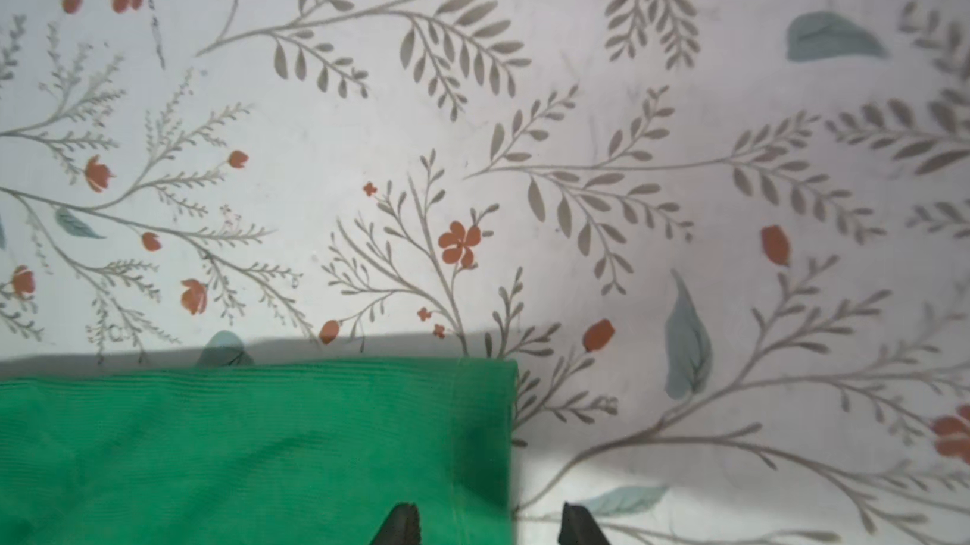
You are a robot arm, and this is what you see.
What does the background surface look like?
It is a whitish surface printed with leafy branches, small reddish flowers and grey-green leaves.
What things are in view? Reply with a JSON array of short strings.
["green cloth", "white fabric with a floral print", "two dark gripper tips"]
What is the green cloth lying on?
The floral-patterned fabric
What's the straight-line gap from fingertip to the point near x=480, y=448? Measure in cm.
2.6 centimetres
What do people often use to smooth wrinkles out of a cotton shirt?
A hot iron
